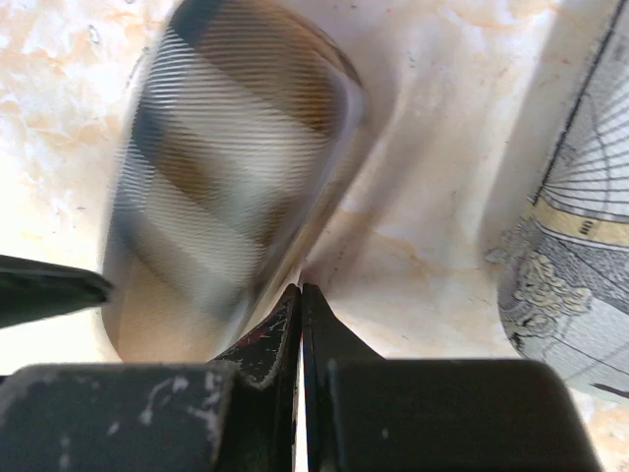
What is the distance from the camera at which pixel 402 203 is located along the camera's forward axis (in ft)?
0.410

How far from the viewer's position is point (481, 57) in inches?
4.01

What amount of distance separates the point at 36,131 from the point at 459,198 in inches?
7.39

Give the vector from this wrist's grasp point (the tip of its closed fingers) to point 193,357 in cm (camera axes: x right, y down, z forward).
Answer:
(-3.8, 2.1, -1.6)

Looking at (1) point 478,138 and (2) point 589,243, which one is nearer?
(2) point 589,243

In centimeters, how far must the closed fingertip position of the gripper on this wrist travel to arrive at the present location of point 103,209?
10.6

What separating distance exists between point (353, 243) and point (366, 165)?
2.8 centimetres

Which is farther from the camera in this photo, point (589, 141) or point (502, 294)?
point (502, 294)

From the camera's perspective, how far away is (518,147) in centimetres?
10.6

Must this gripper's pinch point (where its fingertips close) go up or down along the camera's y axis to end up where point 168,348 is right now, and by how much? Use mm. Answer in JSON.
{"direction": "down", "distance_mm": 18}

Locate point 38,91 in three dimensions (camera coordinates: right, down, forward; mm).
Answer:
(-121, -65, 168)

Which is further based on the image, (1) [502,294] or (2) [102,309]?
(2) [102,309]

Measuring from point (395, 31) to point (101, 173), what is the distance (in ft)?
0.451

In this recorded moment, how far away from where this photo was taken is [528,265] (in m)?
0.087

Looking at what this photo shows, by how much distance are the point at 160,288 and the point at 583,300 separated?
11.3 cm

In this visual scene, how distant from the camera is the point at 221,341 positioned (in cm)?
12.8

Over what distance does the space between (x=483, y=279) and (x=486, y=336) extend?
22 millimetres

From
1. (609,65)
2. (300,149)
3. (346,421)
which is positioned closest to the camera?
(346,421)

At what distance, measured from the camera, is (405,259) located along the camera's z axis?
13.2cm

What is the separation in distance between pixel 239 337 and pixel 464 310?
0.077 meters

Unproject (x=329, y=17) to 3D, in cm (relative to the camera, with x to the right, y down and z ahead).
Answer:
(0.4, -6.5, 11.2)

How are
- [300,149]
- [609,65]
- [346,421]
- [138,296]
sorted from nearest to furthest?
[346,421], [609,65], [300,149], [138,296]

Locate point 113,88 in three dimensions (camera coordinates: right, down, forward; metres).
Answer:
(-0.080, -0.060, 0.151)

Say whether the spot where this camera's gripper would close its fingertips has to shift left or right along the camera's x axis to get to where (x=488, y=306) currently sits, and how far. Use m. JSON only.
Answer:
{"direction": "right", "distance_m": 0.061}

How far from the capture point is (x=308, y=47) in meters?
0.090

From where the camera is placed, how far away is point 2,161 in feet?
0.640

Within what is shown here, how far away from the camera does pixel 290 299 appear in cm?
12.3
